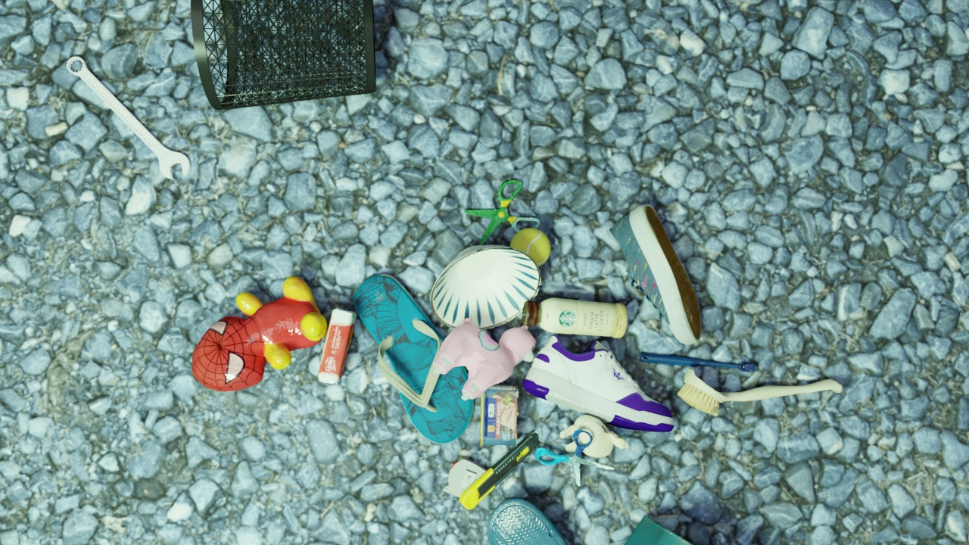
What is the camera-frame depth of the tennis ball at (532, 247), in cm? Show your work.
Opposite edges: (515, 234), (548, 257)
Physical size across the line of sight ≈ 6.6 cm
Size in the image = √((548 − 515)² + (257 − 234)²) = 40 px
Focal length ≈ 690 px
Distance from the camera = focal length × physical size ÷ size in the image = 690 × 6.6 ÷ 40 = 113.8 cm
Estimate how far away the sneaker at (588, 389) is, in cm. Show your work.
Opposite edges: (528, 369), (673, 422)
Physical size across the line of sight ≈ 24.4 cm
Size in the image = √((673 − 528)² + (422 − 369)²) = 154 px
Distance from the camera = focal length × physical size ÷ size in the image = 690 × 24.4 ÷ 154 = 109.3 cm
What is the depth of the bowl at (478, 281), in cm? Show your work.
Opposite edges: (431, 286), (539, 286)
Physical size across the line of sight ≈ 17.0 cm
Size in the image = 539 − 431 = 108 px
Distance from the camera = focal length × physical size ÷ size in the image = 690 × 17.0 ÷ 108 = 108.6 cm
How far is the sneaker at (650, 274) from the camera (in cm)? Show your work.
Opposite edges: (629, 212), (695, 344)
Physical size across the line of sight ≈ 23.7 cm
Size in the image = √((695 − 629)² + (344 − 212)²) = 148 px
Distance from the camera = focal length × physical size ÷ size in the image = 690 × 23.7 ÷ 148 = 110.5 cm
